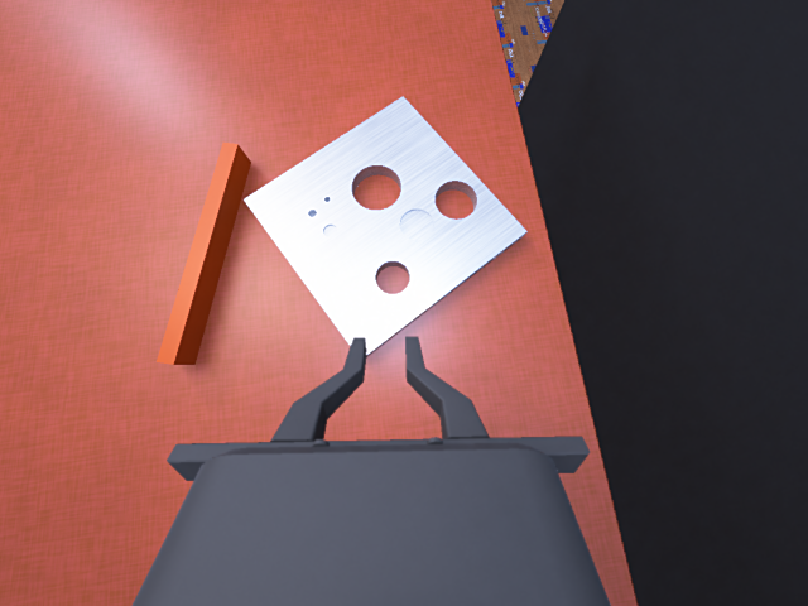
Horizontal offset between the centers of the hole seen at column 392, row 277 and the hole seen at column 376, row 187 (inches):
3 inches
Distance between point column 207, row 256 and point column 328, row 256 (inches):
4 inches
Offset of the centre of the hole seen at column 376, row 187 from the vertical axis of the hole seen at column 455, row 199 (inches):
3 inches
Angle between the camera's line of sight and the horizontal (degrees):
78 deg
